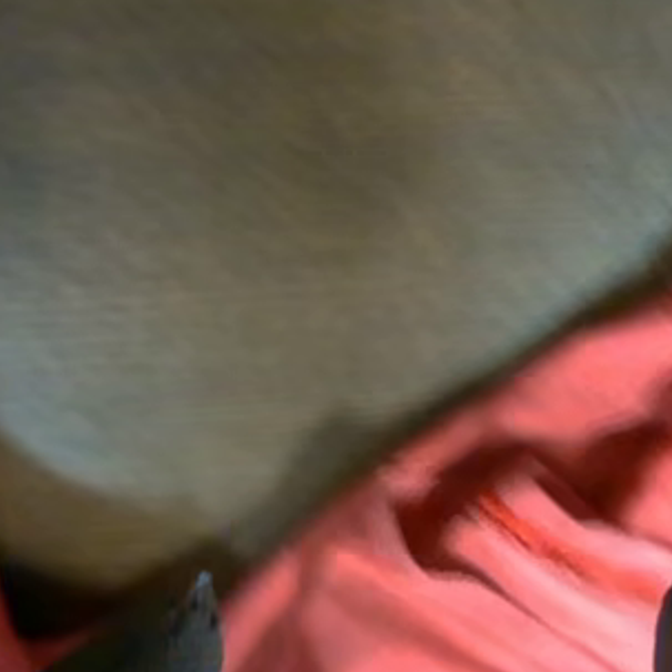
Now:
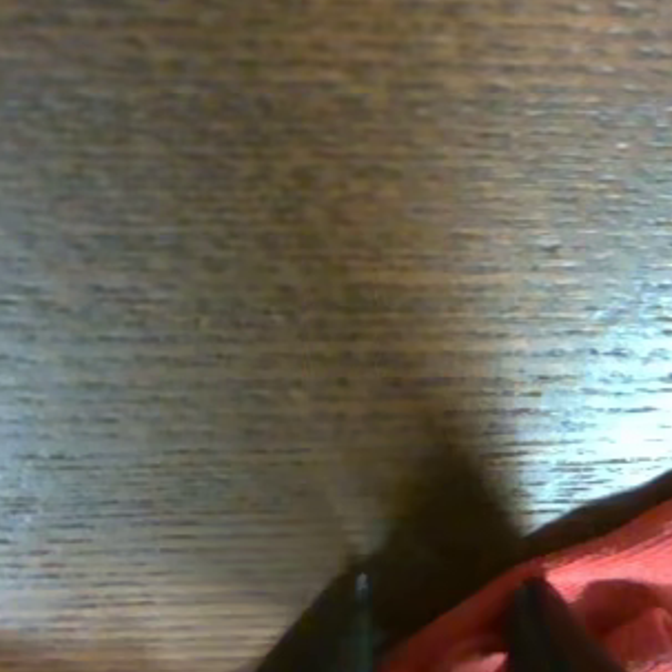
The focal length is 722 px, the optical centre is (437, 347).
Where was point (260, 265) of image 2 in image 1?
[249, 237]
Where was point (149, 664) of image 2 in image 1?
[196, 512]
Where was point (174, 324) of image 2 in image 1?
[203, 277]
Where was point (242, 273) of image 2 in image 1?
[239, 243]
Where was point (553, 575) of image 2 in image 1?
[444, 423]
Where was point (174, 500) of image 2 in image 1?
[209, 389]
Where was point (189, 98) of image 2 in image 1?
[204, 149]
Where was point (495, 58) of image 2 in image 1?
[363, 114]
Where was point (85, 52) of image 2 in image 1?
[150, 130]
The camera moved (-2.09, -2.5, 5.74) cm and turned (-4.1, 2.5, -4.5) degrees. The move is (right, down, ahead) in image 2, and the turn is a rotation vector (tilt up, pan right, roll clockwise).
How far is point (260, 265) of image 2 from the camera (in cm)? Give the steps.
In image 1: (249, 237)
Lens distortion: small
Corrected for the turn = (249, 237) rotated by (4.1, -2.5, 4.5) degrees = (224, 166)
Shift in y = 166 - 265 = -99 px
Pixels from centre = 166 - 347 = -181 px
Depth = (focal length × move down - pixels from centre × move ahead) / shift = (722 × (-2.5) - (-181) × 5.74) / (-99) = (-1805 - (-1038.94)) / (-99) = -766.06 / (-99) = 7.7 cm
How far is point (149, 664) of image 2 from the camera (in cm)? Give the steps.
In image 1: (196, 512)
Lens distortion: small
Corrected for the turn = (196, 512) rotated by (4.1, -2.5, 4.5) degrees = (154, 440)
Shift in y = 440 - 664 = -224 px
Pixels from centre = 440 - 347 = 93 px
Depth = (focal length × move down - pixels from centre × move ahead) / shift = (722 × (-2.5) - 93 × 5.74) / (-224) = (-1805 - 533.82) / (-224) = -2338.82 / (-224) = 10.4 cm
